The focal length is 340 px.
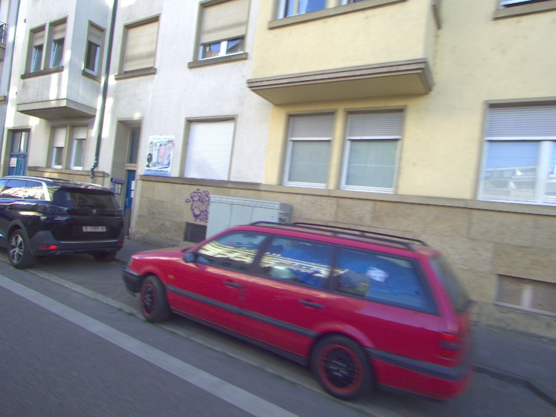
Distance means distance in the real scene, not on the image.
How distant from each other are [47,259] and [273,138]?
18.3 ft

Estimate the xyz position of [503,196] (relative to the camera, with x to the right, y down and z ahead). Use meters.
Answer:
(3.94, -0.20, 5.91)

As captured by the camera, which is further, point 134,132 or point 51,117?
point 51,117

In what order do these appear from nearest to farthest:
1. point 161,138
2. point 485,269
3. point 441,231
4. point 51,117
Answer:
point 485,269
point 441,231
point 161,138
point 51,117

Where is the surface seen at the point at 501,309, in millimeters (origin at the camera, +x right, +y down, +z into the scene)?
(3717, 1612, 5593)

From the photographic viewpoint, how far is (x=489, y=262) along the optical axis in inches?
225

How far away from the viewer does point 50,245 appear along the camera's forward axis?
6.08 meters

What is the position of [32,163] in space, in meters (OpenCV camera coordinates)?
(-10.35, -1.82, 14.75)

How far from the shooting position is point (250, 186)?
8452 millimetres

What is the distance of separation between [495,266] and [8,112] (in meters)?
20.1

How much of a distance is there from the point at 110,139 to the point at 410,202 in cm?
1009

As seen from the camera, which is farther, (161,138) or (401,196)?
(161,138)

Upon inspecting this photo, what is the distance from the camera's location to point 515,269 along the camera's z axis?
5.50 metres

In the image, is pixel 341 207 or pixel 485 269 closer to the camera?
pixel 485 269

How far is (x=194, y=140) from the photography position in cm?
993

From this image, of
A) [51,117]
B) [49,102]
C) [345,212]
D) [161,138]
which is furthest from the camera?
[51,117]

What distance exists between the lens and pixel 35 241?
606 cm

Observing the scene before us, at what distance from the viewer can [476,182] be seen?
5.91 metres

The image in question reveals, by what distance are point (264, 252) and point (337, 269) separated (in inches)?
31.7

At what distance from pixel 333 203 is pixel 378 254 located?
13.9 ft

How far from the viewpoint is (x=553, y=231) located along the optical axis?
5299 millimetres

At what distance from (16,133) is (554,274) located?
66.7 feet

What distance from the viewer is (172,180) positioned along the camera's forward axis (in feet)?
32.6
